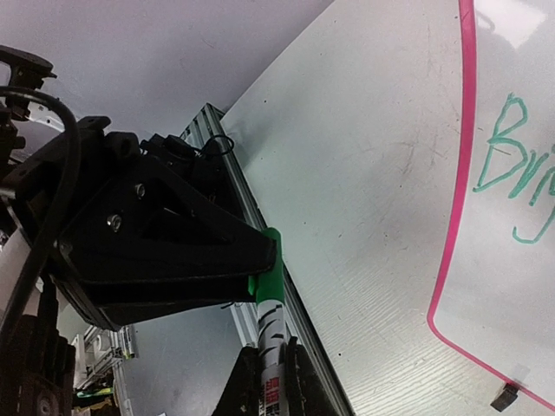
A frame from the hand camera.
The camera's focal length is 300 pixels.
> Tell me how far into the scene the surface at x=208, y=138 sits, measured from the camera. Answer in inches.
22.4
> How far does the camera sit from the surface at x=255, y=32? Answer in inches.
20.2
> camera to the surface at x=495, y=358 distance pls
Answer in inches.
6.4
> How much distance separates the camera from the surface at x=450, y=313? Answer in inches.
7.3
